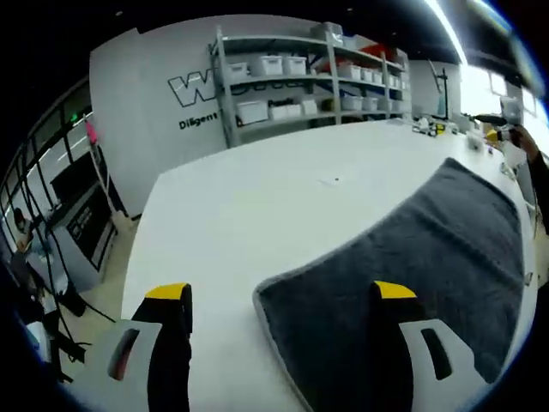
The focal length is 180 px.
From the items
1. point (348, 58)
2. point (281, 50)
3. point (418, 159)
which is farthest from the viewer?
point (348, 58)

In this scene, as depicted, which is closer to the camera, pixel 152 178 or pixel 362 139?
pixel 362 139

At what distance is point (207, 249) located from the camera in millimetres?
268

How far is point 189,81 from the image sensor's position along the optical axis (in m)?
1.723

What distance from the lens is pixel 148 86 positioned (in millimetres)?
1461

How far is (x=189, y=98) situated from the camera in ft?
6.010

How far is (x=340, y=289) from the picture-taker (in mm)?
174

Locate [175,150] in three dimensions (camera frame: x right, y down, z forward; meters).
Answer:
(-1.325, -0.708, 2.025)

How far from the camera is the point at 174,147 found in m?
2.001

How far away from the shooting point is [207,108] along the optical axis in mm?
2009

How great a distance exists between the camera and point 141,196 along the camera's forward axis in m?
1.966

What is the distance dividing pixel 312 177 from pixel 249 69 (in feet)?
6.707

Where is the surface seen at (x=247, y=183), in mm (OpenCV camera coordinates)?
(-76, -56, 456)

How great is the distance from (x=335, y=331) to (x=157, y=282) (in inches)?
9.78

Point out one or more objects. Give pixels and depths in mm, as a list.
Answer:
- white counter [249,206]: 360 mm
- grey towel [403,257]: 191 mm

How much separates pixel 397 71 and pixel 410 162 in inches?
181.45

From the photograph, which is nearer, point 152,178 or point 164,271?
point 164,271

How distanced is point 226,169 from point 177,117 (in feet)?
6.464
